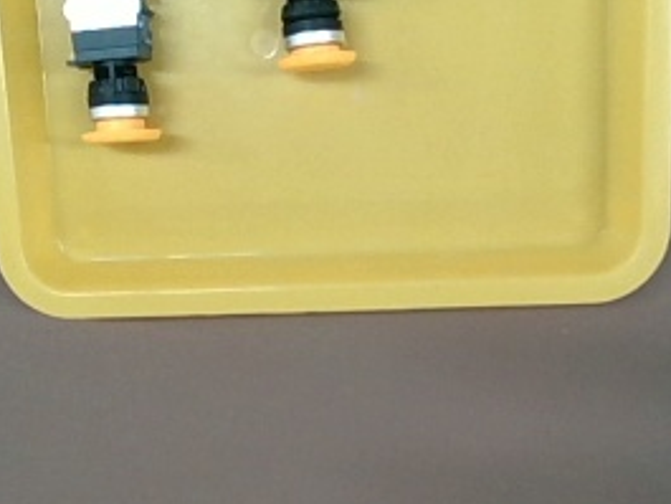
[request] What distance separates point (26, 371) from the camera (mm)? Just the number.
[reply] 530
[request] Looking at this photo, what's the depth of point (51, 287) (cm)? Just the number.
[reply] 49.9
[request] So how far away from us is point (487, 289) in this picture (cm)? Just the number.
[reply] 49.4
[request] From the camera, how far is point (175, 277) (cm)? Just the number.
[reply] 50.9
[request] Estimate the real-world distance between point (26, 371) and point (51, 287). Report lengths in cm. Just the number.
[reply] 6.1
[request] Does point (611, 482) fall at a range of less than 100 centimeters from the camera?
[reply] Yes.
